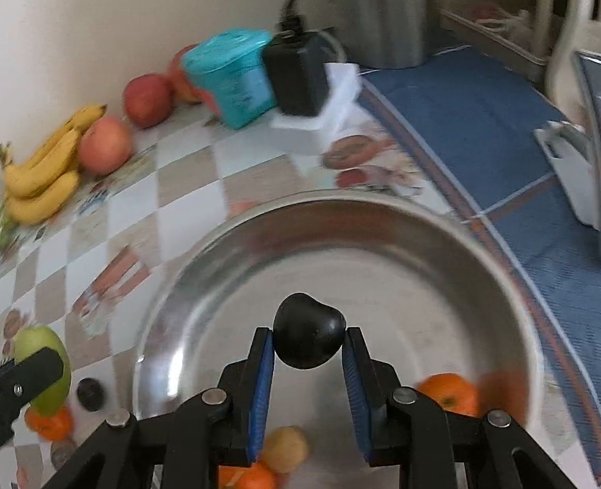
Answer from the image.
The photo places the point at (455, 146) at a depth of 0.238 meters.
The point at (334, 462) lies at roughly 0.146 meters from the camera.
Measured from the camera, the point at (37, 293) is 0.272 meters away.
The camera sees the point at (203, 204) at a depth of 0.265 meters.
In camera coordinates, the point at (181, 117) has a depth of 0.362 meters.
The actual distance between the point at (203, 204) and the point at (174, 392) is close to 0.157 meters.
